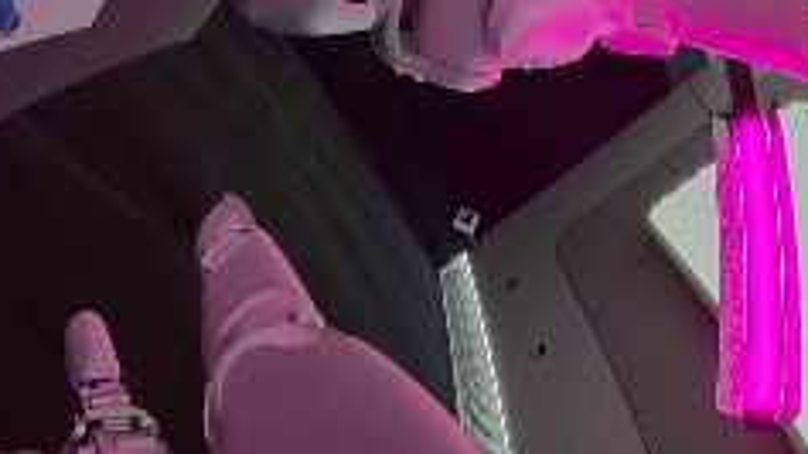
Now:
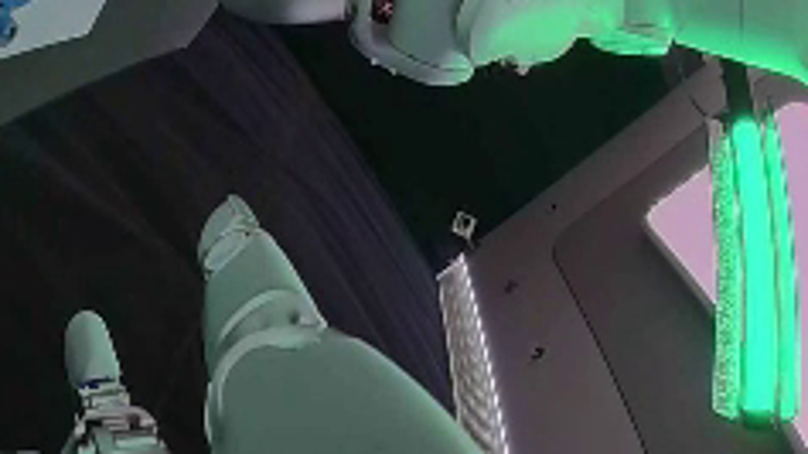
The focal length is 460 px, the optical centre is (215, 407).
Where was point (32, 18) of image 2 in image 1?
[35, 9]
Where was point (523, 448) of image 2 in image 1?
[525, 448]
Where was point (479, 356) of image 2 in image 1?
[482, 357]
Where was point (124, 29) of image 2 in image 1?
[127, 20]
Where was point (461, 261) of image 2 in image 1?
[464, 258]
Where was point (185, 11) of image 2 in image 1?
[189, 4]
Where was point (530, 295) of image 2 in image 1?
[532, 292]
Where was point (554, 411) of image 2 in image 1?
[555, 408]
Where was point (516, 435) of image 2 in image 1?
[519, 435]
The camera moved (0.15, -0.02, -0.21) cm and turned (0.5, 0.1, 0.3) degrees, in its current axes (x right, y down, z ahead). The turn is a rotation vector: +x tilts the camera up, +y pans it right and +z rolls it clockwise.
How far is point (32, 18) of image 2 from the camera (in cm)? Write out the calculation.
In image 1: (35, 9)
Lens distortion: too large to triangulate
Depth ≈ 28.1 cm
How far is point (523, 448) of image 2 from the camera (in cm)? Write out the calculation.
In image 1: (525, 448)
Lens distortion: too large to triangulate
Depth ≈ 169.0 cm
